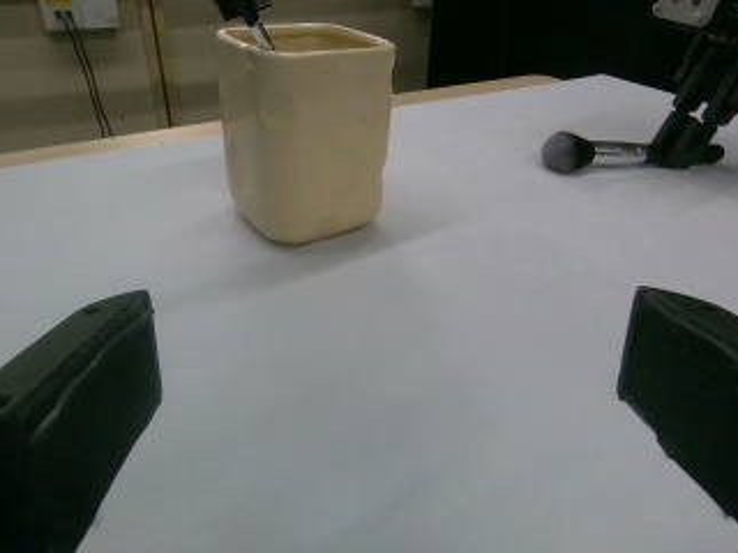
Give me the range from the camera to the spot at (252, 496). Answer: About 6.7 in.
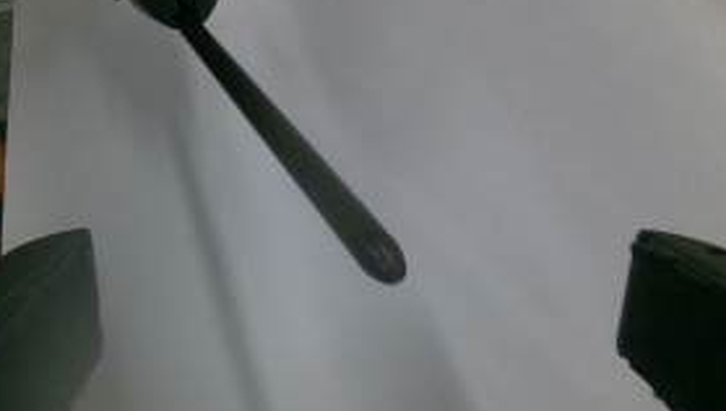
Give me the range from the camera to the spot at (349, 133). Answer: About 7.9 in.
